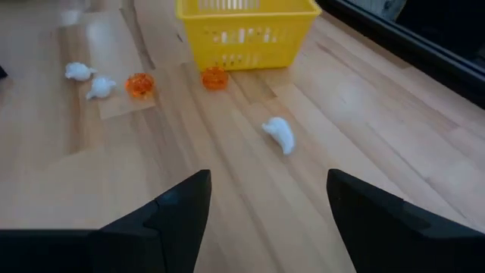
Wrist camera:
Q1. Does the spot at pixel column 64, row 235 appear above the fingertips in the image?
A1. no

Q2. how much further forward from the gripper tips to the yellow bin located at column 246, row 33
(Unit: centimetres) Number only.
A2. 11.7

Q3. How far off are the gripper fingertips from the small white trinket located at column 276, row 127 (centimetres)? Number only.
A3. 6.8

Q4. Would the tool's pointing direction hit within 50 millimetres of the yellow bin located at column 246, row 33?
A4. no

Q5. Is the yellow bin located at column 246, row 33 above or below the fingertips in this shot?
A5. above

